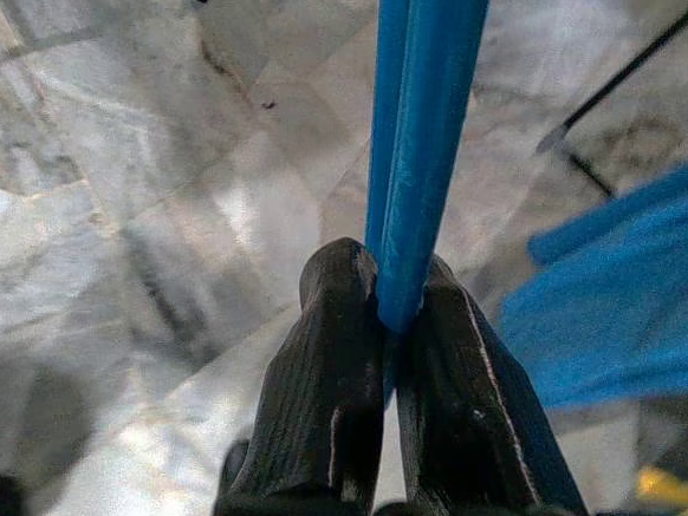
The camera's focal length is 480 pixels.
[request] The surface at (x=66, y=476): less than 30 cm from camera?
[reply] No.
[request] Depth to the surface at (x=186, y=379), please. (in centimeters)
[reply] Roughly 72.0 cm.
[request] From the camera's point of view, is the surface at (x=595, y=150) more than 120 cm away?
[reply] No.
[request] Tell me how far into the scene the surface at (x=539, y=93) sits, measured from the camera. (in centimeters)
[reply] Estimated at 97.7 cm.
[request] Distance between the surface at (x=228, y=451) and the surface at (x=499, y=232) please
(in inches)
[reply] 23.3 in
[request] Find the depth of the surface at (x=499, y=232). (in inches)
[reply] About 35.1 in from the camera.
